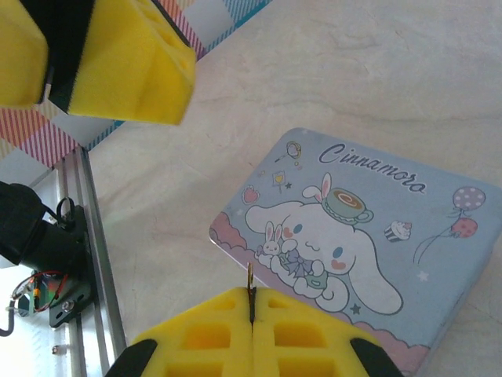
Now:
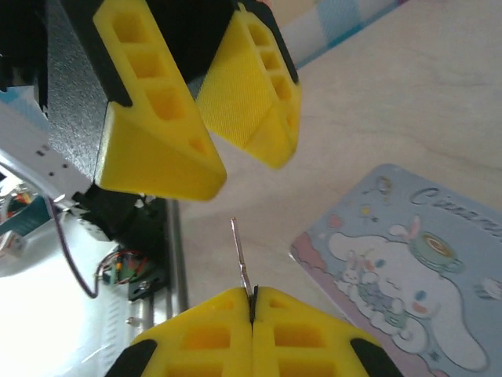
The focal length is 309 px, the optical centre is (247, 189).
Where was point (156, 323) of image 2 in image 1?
[86, 345]
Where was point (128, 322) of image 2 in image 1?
[53, 352]
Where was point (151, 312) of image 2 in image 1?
[80, 335]
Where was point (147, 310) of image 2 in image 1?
[74, 333]
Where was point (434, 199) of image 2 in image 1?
[341, 154]
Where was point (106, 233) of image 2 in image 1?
[7, 257]
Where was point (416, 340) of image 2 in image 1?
[338, 297]
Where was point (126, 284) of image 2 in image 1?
[47, 310]
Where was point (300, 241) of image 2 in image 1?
[218, 223]
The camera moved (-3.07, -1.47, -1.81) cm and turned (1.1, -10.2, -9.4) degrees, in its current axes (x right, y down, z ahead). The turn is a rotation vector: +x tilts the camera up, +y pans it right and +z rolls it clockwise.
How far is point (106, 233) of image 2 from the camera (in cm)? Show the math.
Same point in image 1: (7, 257)
Lens distortion: small
With the camera's turn undone = (7, 257) rotated by (-1.1, 10.2, 9.4) degrees = (77, 224)
Disparity in x = 77 − 106 = -29 px
Pixels from centre = 77 − 247 = -170 px
Depth = (focal length × move right − pixels from centre × move ahead) / disparity = (309 × (-3.07) − (-170) × (-1.81)) / (-29) = (-948.63 − 307.7) / (-29) = -1256.33 / (-29) = 43.3 cm
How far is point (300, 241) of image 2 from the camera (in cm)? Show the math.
Same point in image 1: (218, 223)
Lens distortion: small
With the camera's turn undone = (218, 223) rotated by (-1.1, 10.2, 9.4) degrees = (267, 228)
Disparity in x = 267 − 300 = -33 px
Pixels from centre = 267 − 247 = 20 px
Depth = (focal length × move right − pixels from centre × move ahead) / disparity = (309 × (-3.07) − 20 × (-1.81)) / (-33) = (-948.63 − (-36.2)) / (-33) = -912.43 / (-33) = 27.6 cm
